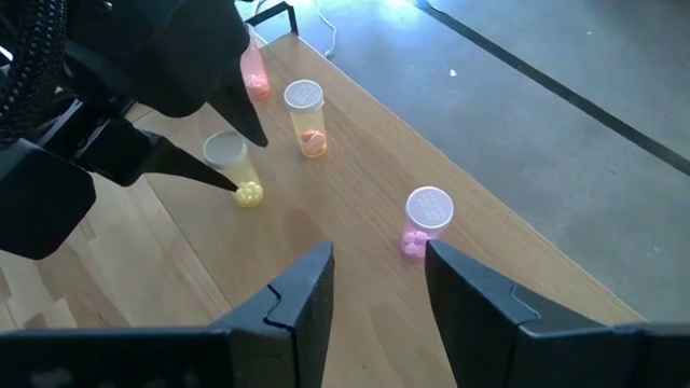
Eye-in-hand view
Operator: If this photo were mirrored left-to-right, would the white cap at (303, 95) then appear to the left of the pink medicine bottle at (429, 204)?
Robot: no
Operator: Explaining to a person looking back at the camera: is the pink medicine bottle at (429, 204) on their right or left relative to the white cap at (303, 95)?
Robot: left
